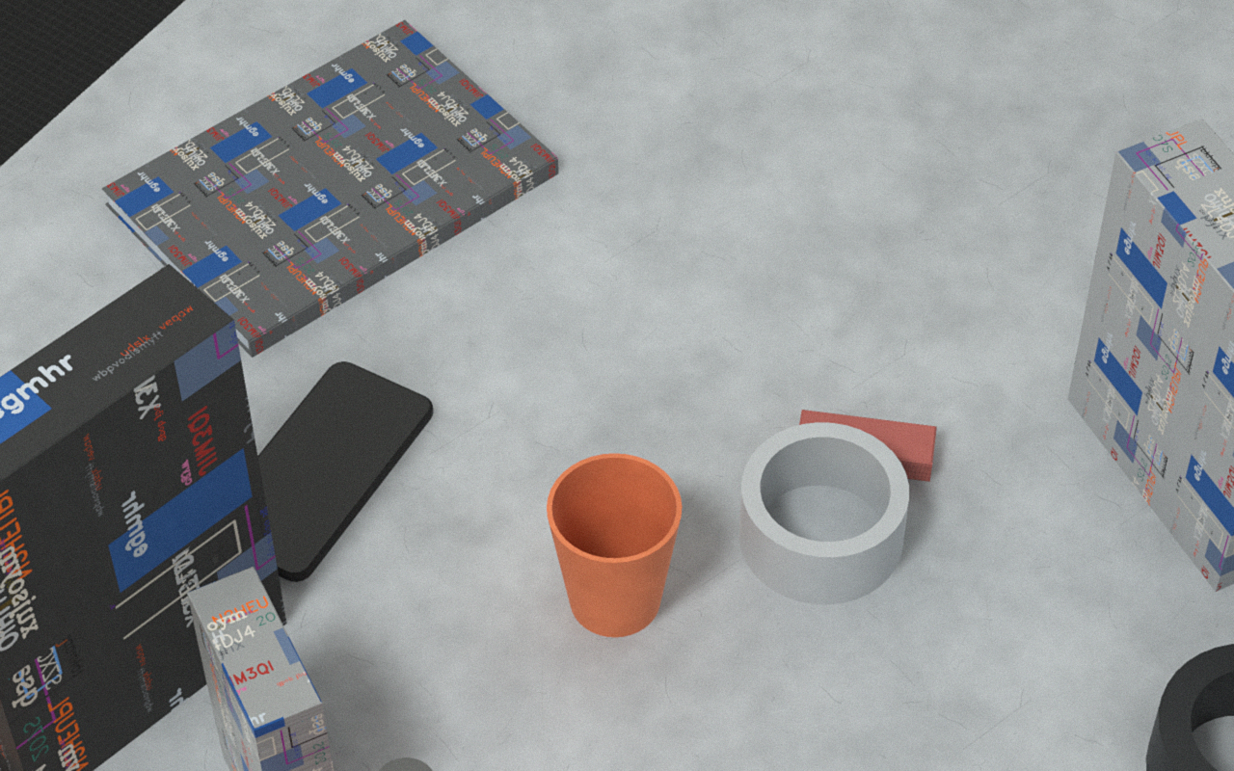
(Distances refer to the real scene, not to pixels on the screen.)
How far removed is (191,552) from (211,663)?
7.7 cm

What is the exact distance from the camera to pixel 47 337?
1765 mm

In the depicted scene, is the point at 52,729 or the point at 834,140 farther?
the point at 834,140

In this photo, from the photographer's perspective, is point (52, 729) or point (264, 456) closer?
point (52, 729)

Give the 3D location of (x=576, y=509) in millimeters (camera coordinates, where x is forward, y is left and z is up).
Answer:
(1605, 23, -71)

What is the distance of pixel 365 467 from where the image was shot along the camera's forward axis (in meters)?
1.690

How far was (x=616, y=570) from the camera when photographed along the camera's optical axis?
5.089ft

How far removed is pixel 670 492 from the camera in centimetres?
157.9

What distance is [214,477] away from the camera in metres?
1.484

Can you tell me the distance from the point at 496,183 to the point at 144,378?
480 millimetres

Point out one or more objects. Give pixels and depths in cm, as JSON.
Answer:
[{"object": "book", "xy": [331, 184], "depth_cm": 182.4}, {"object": "cup", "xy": [614, 525], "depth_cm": 162.8}]

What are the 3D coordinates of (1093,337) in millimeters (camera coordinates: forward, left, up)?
(1666, -283, 28)

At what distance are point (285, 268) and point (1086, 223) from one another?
0.519 metres

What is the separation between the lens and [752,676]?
160.5 cm

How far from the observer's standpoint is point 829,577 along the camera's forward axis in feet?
5.296

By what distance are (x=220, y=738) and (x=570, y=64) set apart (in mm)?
583

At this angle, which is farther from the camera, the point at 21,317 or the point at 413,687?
the point at 21,317

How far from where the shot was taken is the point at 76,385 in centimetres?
138.7
